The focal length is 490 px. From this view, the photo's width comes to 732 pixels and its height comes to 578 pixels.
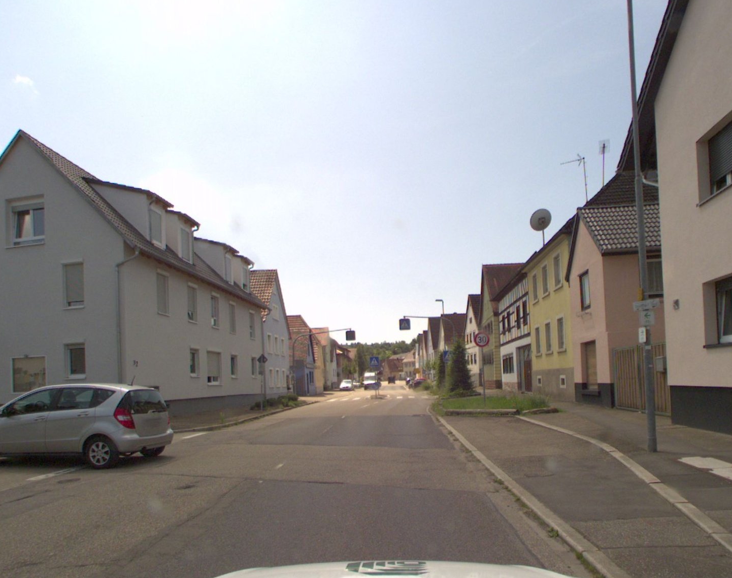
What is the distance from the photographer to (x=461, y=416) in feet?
57.0

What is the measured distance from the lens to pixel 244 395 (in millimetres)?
29659

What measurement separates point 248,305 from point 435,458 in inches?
972

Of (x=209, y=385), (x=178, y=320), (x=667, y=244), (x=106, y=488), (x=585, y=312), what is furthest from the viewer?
(x=209, y=385)

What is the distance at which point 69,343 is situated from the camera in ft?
61.7

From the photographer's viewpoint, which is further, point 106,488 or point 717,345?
point 717,345

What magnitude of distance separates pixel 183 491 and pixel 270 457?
2929mm

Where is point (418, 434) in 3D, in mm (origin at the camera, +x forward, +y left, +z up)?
(12722, -1408, -3848)

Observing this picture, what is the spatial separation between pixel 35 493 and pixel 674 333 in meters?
12.5

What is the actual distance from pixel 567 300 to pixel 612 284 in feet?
16.1

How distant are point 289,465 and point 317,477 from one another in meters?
1.24

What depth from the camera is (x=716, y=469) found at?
19.8 feet

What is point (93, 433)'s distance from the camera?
900 cm

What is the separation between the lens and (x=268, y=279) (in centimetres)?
3859

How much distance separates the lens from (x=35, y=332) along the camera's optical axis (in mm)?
19223

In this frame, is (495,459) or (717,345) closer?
(495,459)

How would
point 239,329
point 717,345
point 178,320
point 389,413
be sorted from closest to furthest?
point 717,345 < point 389,413 < point 178,320 < point 239,329

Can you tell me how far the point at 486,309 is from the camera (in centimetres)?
4640

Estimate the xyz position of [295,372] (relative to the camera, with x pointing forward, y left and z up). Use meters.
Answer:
(48.27, 6.94, -8.24)

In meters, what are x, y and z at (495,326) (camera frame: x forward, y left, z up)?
(41.52, -11.06, -3.19)

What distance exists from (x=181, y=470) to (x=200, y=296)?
696 inches

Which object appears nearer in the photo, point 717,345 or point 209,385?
point 717,345

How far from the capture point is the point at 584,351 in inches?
740
